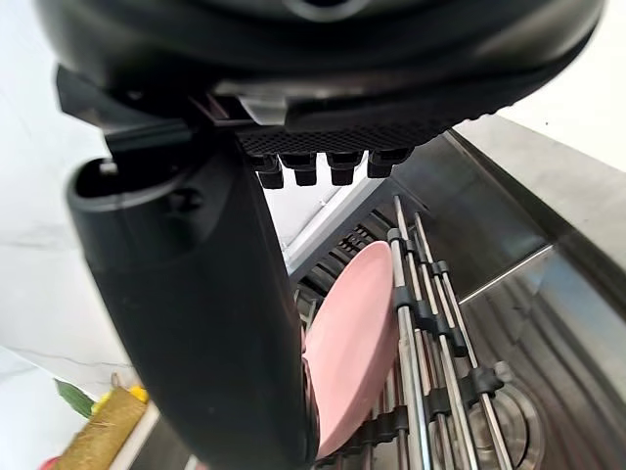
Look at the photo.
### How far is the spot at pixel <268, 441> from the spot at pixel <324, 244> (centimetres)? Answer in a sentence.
The spot at pixel <268, 441> and the spot at pixel <324, 244> sit about 38.3 cm from each other.

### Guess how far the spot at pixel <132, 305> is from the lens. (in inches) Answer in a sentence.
In this image, the depth of the spot at pixel <132, 305> is roughly 1.9 in.

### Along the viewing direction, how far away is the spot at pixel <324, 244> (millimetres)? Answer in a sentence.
Seen from the camera, the spot at pixel <324, 244> lies at a depth of 451 mm.

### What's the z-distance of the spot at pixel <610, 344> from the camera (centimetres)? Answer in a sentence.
The range from the camera to the spot at pixel <610, 344> is 25.5 cm.

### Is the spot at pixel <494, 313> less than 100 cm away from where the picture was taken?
Yes.

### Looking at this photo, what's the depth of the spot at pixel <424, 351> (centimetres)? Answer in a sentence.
The z-distance from the camera to the spot at pixel <424, 351> is 17.0 cm.

